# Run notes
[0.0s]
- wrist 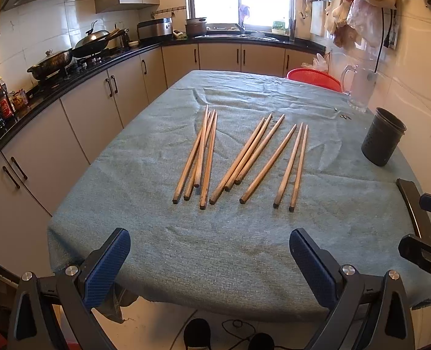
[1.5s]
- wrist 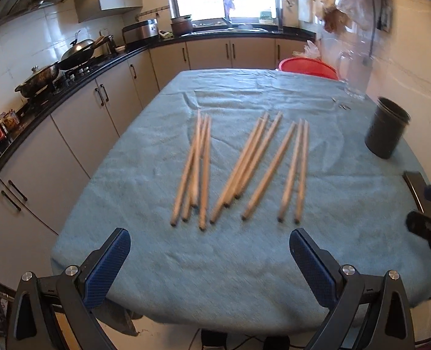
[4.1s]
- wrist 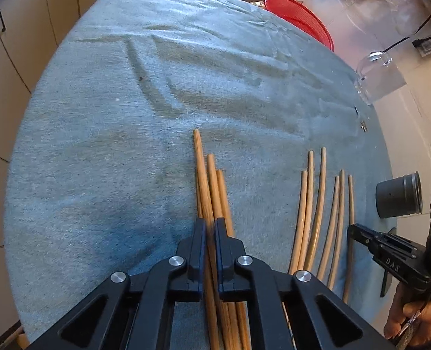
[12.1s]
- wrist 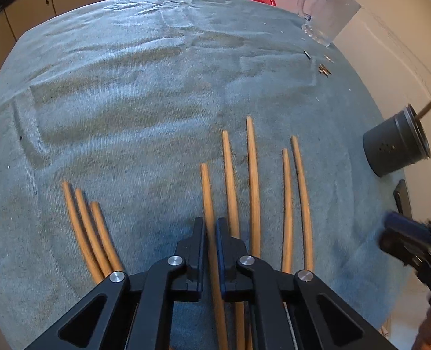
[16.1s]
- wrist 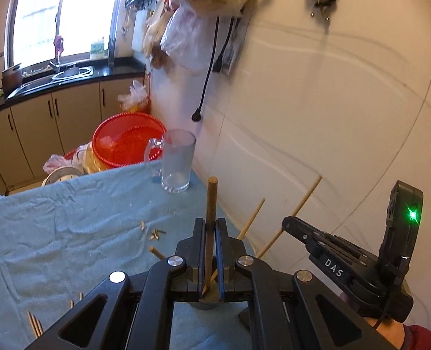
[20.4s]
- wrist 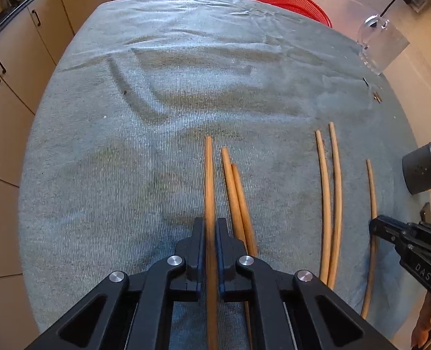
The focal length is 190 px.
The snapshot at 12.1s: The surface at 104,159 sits 12 centimeters from the camera.
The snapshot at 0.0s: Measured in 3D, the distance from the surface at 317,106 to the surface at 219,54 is 126 centimeters.
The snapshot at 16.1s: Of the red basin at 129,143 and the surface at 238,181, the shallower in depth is the surface at 238,181.
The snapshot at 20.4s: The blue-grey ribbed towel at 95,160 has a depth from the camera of 13 centimeters.
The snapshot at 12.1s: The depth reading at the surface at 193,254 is 8 centimeters.
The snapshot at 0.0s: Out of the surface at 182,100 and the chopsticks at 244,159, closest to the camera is the chopsticks at 244,159.
